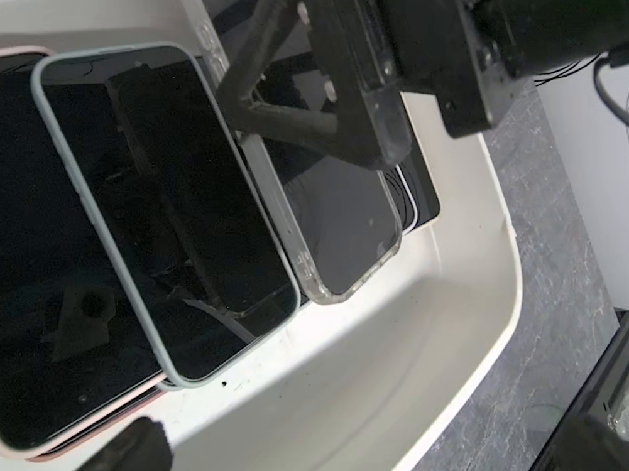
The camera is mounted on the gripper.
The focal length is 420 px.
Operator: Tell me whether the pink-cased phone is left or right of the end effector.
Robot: Left
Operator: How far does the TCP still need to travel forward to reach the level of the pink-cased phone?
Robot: 6.5 centimeters
